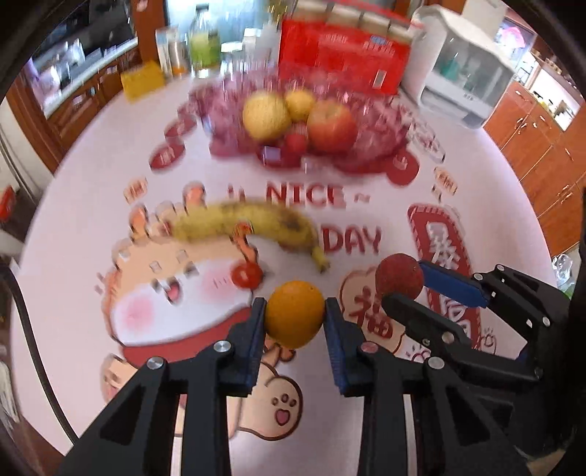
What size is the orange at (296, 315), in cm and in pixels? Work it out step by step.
True size ≈ 3.1 cm
Edge pixels: (267, 300), (320, 327)
Size in pixels = √((320 − 267)² + (327 − 300)²) = 59 px
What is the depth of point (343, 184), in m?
0.260
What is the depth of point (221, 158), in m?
0.262
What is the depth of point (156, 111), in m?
0.311
